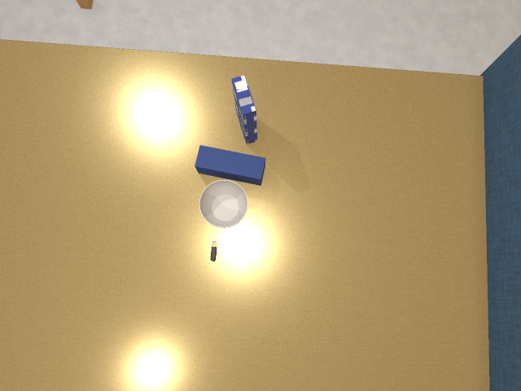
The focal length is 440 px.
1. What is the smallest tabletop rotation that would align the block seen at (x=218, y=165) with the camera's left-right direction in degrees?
12
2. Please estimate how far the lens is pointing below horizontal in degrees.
78
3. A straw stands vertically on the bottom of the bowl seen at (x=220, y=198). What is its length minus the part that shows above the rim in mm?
56
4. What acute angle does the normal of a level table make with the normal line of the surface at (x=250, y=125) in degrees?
90
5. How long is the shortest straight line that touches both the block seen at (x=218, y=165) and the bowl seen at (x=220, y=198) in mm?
17
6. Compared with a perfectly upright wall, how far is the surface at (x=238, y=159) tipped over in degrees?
90
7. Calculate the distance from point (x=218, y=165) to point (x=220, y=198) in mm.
98
